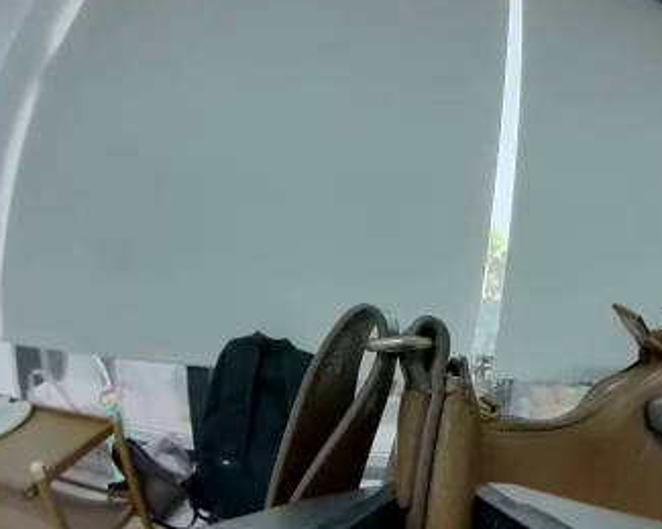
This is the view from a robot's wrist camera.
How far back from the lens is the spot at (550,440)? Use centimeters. roughly 11.0 cm
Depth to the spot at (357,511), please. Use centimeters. roughly 7.1 cm
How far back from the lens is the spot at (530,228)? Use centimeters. roughly 74.4 cm
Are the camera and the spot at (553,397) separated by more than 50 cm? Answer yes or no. yes
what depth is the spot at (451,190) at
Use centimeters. roughly 81.2 cm
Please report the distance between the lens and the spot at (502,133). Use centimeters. roughly 79.0 cm
